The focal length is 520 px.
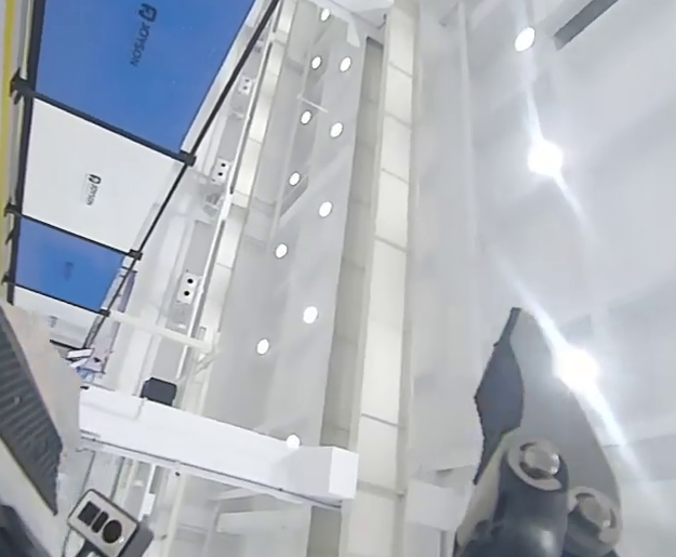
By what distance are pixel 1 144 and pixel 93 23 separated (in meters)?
1.019

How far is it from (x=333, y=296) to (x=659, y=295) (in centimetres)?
349.8

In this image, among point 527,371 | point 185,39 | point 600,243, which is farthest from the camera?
point 600,243

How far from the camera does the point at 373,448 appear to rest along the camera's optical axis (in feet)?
18.990

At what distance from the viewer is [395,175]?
7257mm

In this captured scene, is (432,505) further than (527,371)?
Yes

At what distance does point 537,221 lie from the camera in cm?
594.9

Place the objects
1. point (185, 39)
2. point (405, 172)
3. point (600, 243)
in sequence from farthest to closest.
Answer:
point (405, 172) > point (600, 243) > point (185, 39)

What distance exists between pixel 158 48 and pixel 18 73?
868 millimetres

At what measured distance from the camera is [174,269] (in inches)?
280.86

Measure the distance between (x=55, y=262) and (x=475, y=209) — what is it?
4724mm

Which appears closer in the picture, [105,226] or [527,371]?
[527,371]

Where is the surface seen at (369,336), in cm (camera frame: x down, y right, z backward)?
(69.4, 37.0, -626.3)

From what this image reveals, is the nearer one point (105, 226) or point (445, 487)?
point (105, 226)

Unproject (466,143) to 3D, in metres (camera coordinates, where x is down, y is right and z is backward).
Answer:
(-1.696, 1.594, -6.828)

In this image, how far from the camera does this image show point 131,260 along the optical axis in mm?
3985

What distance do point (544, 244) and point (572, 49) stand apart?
2.252 m

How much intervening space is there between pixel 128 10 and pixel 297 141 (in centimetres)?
633.2

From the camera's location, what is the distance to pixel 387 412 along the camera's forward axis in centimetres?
602.3

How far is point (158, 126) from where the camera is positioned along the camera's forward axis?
2880 mm

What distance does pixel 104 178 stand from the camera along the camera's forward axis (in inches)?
128.27

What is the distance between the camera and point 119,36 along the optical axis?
2.421 m

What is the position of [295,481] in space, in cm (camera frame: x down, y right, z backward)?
(213.6, -42.7, -536.2)
